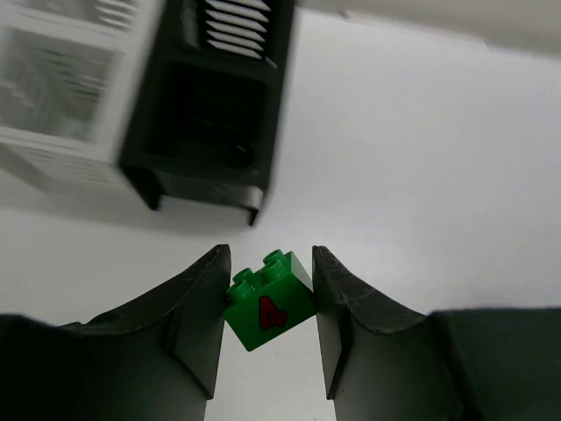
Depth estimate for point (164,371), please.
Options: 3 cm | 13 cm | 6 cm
6 cm
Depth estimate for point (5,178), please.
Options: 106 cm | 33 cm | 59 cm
33 cm
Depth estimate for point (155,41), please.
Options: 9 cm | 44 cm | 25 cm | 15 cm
25 cm
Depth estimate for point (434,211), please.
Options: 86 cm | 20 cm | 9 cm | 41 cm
41 cm
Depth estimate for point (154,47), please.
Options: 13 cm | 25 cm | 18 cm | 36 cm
25 cm
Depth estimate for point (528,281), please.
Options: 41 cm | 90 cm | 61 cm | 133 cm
41 cm
